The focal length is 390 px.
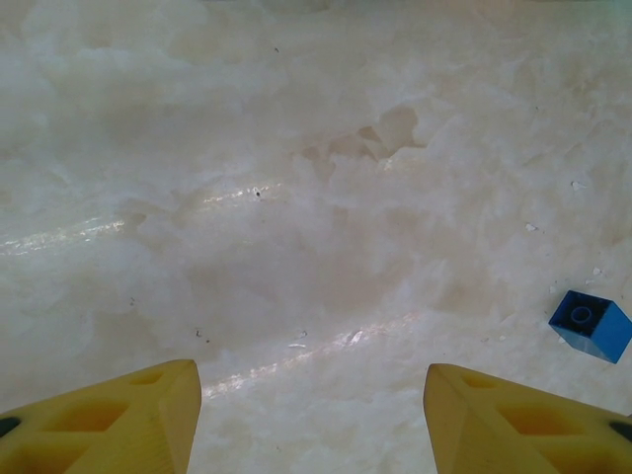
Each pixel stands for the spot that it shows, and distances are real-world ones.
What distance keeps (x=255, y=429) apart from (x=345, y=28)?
0.750 ft

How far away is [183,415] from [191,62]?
6.40 inches

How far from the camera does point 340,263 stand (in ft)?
0.741

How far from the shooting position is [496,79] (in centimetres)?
24.7

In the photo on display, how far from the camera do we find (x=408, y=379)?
9.96 inches

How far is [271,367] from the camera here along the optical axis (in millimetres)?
219

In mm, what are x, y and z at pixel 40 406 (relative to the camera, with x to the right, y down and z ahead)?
(-48, 30, 69)

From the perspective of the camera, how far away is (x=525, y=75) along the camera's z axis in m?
0.255

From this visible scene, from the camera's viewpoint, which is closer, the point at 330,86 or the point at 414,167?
the point at 330,86

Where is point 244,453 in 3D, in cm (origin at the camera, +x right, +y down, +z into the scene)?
(-3.7, 12.2, 22.0)

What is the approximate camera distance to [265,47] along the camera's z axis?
0.644 feet

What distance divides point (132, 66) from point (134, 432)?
168 millimetres

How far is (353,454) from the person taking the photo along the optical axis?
0.805ft

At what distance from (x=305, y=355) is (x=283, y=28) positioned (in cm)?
17.8

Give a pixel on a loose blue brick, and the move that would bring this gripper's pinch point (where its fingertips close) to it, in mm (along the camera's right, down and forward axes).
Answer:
(591, 327), offset (194, 26, 172)

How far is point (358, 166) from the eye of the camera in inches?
8.75

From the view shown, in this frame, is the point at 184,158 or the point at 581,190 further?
the point at 581,190

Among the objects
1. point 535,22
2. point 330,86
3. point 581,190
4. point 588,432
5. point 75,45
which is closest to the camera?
point 588,432
